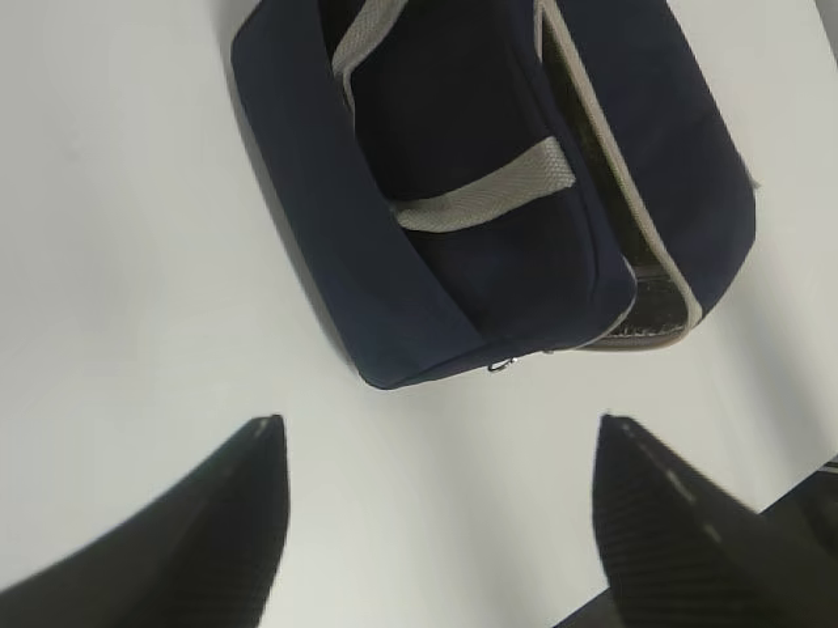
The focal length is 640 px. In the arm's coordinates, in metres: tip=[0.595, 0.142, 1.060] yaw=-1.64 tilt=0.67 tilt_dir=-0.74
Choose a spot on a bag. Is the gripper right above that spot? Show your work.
Bag: at (511, 177)
Where the gripper would land: (205, 404)
Error right in the picture ~ 0.086 m
Error up in the picture ~ 0.097 m
Picture right, in the arm's axes = (cos(yaw), sin(yaw)) = (cos(-1.64), sin(-1.64)) = (-0.069, -0.998)
Picture up, in the arm's axes = (-sin(yaw), cos(yaw)) = (0.998, -0.069)
Move = error right * picture right + error up * picture up = 0.086 * (-0.069, -0.998) + 0.097 * (0.998, -0.069) = (0.091, -0.093) m
Goal = tip + move = (0.595, 0.142) + (0.091, -0.093) = (0.686, 0.049) m
Length of the move = sqrt(0.091**2 + (-0.093)**2) = 0.130 m
Lined up (within 0.02 m)? 0.130 >= 0.02, so no
